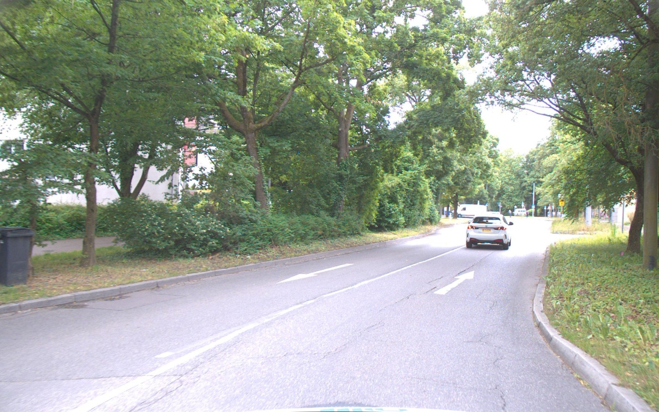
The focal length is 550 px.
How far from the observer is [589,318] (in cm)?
675

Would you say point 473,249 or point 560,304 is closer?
point 560,304

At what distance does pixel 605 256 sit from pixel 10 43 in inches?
670

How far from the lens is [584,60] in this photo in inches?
535

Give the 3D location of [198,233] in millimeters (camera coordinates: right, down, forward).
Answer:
(-3451, 750, 13976)

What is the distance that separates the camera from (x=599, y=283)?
1086 centimetres

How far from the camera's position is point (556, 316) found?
7.67 metres

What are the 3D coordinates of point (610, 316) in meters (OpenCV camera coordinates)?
(3.81, 1.50, 7.66)

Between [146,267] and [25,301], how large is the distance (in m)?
4.00

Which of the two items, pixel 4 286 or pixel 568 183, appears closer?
pixel 4 286

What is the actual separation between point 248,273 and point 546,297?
6.98 meters

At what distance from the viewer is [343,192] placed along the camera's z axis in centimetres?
2415

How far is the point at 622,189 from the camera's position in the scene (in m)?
20.4

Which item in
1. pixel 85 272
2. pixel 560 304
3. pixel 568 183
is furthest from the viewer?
pixel 568 183

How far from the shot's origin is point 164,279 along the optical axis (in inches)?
441

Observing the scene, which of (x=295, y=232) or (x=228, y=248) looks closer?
(x=228, y=248)

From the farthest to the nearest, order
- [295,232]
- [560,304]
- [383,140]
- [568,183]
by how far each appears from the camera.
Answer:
[383,140]
[568,183]
[295,232]
[560,304]

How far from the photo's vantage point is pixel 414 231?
3326 centimetres

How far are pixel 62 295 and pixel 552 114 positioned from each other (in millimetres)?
16706

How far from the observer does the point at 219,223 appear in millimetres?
14804

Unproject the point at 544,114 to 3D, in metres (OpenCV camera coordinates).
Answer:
(7.45, -2.98, 19.69)

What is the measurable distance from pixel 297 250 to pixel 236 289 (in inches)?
278

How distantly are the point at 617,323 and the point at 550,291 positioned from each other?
11.9ft
